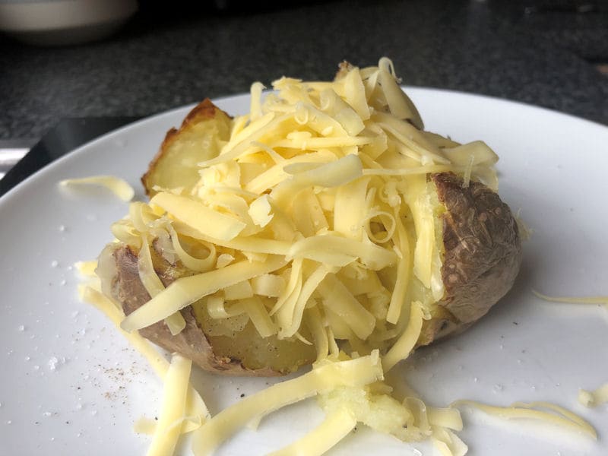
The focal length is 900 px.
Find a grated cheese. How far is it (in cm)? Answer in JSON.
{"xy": [536, 414], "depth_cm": 22.3}
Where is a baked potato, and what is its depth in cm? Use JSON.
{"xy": [395, 225], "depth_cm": 23.5}
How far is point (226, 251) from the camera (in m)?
0.233
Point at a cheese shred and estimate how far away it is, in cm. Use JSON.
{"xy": [105, 182], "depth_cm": 31.6}
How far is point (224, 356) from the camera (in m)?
0.232
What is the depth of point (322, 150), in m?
0.240
